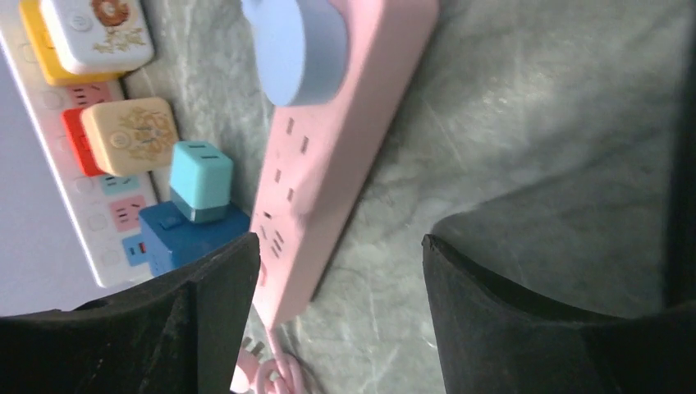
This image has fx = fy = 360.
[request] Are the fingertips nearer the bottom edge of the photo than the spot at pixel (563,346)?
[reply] no
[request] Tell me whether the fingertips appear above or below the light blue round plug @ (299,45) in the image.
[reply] below
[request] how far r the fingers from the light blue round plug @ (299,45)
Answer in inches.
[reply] 3.1 inches
